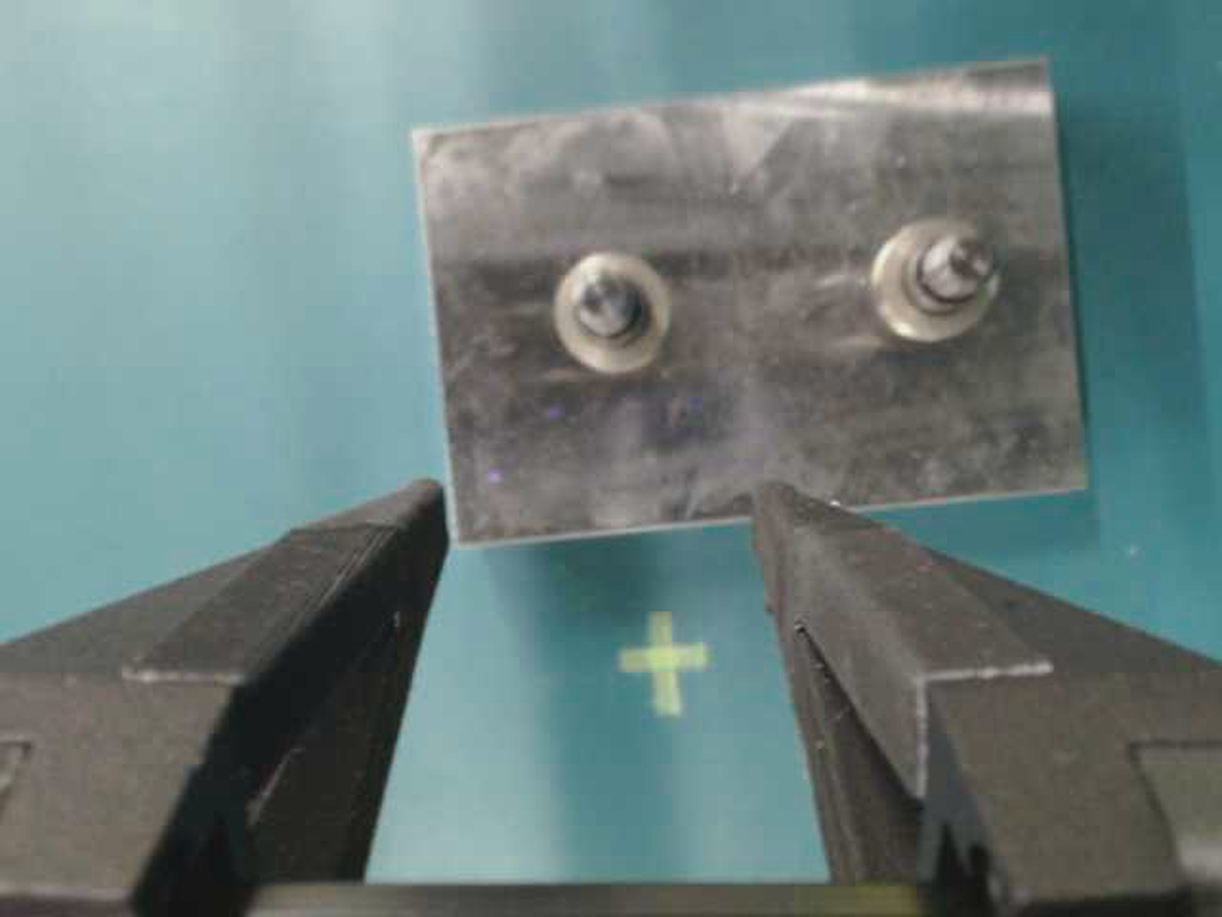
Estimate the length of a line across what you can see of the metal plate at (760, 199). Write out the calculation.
Real size ~ 14.8 cm
Edges: (439, 332), (1068, 273)
Size in pixels = sqrt((1068 - 439)**2 + (332 - 273)**2) = 632 px
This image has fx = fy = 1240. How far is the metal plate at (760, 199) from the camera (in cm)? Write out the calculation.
Depth = focal length * real size / size in pixels = 1240 * 14.8 / 632 = 29.0 cm
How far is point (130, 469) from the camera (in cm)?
32.7
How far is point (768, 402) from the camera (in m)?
0.29
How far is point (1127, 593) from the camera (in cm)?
31.0
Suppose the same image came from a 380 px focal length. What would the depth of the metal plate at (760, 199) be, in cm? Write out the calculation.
Depth = focal length * real size / size in pixels = 380 * 14.8 / 632 = 8.9 cm
